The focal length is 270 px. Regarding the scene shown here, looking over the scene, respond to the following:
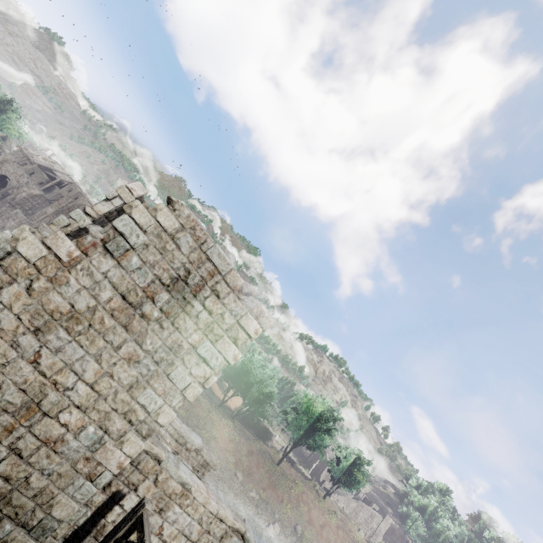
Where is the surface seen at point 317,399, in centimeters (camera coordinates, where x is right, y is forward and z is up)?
(724, 4250, -1999)

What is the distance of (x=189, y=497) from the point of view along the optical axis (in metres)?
7.82

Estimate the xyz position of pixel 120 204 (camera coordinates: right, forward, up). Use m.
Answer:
(-5.39, 9.66, 2.40)

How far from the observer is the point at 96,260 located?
5949mm

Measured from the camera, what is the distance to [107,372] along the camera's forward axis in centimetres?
603

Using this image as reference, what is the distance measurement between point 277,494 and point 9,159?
60566 mm

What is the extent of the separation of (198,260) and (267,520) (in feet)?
128

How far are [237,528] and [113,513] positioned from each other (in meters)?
3.71

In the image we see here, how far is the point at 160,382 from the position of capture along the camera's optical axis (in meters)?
6.47

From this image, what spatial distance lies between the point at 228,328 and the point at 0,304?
464 cm

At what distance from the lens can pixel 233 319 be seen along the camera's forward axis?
720cm

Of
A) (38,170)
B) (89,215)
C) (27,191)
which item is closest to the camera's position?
(89,215)

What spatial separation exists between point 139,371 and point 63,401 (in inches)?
58.4

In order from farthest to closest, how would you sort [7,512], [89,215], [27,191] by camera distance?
[27,191]
[89,215]
[7,512]

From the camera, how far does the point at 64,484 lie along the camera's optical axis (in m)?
5.71

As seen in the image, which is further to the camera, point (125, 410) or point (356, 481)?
point (356, 481)

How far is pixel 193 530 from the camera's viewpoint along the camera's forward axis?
25.8 ft

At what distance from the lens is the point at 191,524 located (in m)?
7.84

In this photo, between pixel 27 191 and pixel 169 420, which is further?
pixel 27 191

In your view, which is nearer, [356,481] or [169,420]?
[169,420]

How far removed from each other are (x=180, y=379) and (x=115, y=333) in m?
1.85

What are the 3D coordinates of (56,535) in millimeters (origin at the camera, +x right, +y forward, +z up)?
(-5199, 6562, -6388)

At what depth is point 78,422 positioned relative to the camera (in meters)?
5.81
